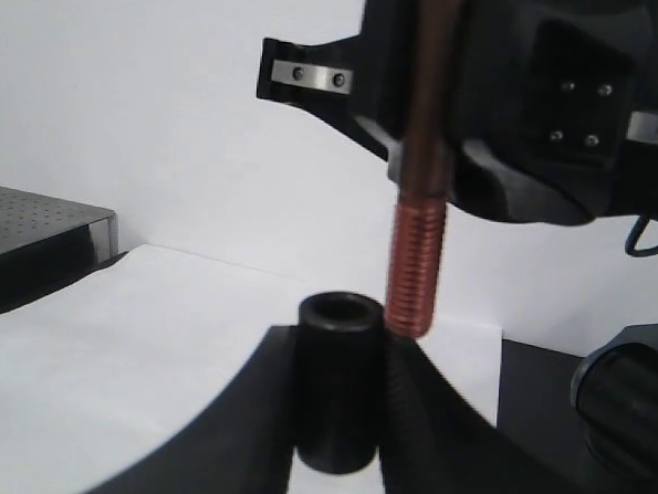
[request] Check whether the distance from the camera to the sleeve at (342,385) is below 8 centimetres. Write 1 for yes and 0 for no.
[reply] 0
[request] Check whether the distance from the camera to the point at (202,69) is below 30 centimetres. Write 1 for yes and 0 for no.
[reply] 0
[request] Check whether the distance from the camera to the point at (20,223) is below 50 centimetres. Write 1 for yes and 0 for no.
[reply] 0
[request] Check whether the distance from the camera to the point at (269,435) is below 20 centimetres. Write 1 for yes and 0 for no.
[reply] 1
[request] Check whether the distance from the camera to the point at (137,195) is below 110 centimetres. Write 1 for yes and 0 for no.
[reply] 1
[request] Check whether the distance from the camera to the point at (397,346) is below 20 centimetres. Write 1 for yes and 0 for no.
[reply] 1
